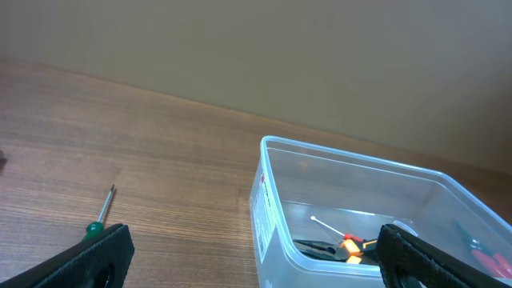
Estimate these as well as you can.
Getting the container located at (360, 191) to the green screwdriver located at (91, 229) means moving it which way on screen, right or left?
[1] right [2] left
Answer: [2]
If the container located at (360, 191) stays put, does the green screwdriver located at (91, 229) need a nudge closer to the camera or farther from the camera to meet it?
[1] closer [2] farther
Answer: [2]
